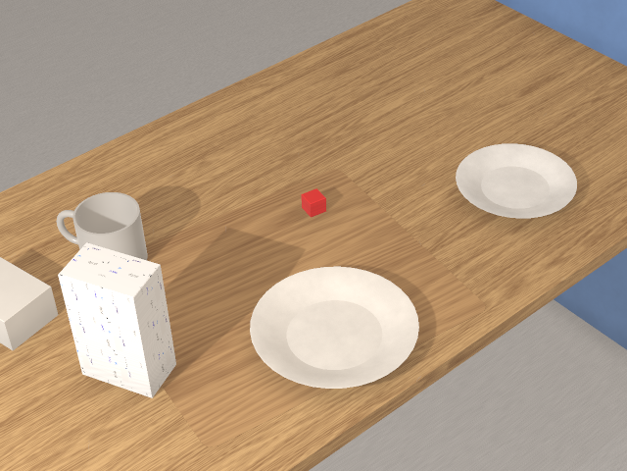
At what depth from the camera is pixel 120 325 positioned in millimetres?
1281

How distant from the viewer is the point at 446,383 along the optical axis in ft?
7.064

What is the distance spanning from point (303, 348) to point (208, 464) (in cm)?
20.5

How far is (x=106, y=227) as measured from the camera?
155.6 centimetres

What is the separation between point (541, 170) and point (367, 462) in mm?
670

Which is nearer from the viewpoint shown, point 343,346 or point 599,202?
point 343,346

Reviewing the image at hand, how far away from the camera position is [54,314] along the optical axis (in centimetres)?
145.6

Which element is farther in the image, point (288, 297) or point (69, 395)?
point (288, 297)

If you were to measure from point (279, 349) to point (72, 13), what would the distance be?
7.053ft

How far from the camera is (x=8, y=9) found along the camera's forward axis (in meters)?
3.299

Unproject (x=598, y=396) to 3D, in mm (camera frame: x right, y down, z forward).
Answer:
(546, 309, 2117)

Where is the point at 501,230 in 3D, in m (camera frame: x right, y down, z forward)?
(0.266, -0.008, 1.568)

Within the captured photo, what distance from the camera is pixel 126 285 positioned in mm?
1252

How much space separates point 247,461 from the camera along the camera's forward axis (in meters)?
1.276

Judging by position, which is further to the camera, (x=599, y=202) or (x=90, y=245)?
(x=599, y=202)

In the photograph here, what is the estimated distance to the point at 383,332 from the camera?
4.650 ft

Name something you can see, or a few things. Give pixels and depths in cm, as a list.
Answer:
- block [313,202]: 158.4 cm
- mug [106,220]: 154.8 cm

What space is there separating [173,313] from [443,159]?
501 mm
